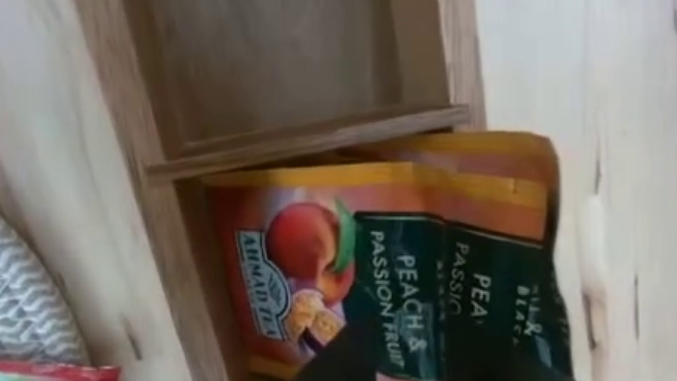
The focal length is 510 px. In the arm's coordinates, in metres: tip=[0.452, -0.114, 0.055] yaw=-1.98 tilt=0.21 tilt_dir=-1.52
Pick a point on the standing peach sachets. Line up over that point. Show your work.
Standing peach sachets: at (412, 298)
Spot straight below the gripper: (407, 320)
Gap right in the image ~ 0.001 m
Gap up in the image ~ 0.005 m
Image right, in the arm's axes = (cos(yaw), sin(yaw)) = (cos(-1.98), sin(-1.98)) = (-0.398, -0.917)
Image up, in the arm's axes = (-sin(yaw), cos(yaw)) = (0.917, -0.398)
Move = gap right * image right + gap up * image up = 0.001 * (-0.398, -0.917) + 0.005 * (0.917, -0.398) = (0.004, -0.003) m
Target = tip + move = (0.452, -0.114) + (0.004, -0.003) = (0.456, -0.117) m
Distance to move = sqrt(0.004**2 + (-0.003)**2) = 0.005 m
Lined up to begin with (within 0.02 m)? 0.005 < 0.02, so yes
